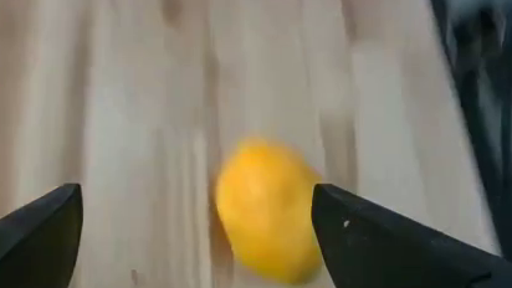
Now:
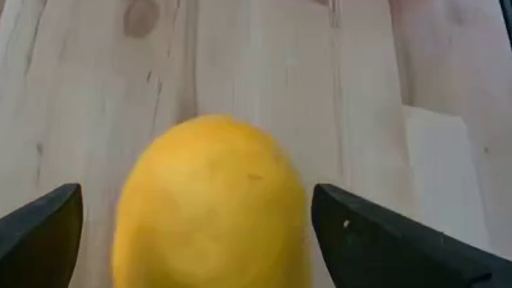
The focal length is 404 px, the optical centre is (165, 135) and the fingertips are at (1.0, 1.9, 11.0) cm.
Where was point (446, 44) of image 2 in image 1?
[379, 3]
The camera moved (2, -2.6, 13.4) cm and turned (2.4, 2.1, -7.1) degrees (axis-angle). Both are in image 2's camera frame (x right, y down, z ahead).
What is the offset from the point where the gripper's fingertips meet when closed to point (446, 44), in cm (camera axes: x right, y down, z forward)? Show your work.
Match in image 1: (379, 3)
Lens distortion: small
With the camera's turn undone = (379, 3) rotated by (-2.4, -2.1, 7.1) degrees = (371, 49)
Disparity in x = 371 − 446 = -75 px
Pixels from centre = 371 − 165 = 206 px
Depth = (focal length × move right − pixels from centre × move ahead) / disparity = (404 × 2 − 206 × 13.4) / (-75) = (808 − 2760.4) / (-75) = -1952.4 / (-75) = 26.0 cm
Right of the camera ≈ 18.3 cm
Down from the camera ≈ -5.9 cm
Offset = (right, down, depth) − fingertips = (18.3, -5.9, 26.0) − (1.0, 1.9, 11.0) = (17.3, -7.8, 15.0) cm
Would the fingertips close on that exact spot? no
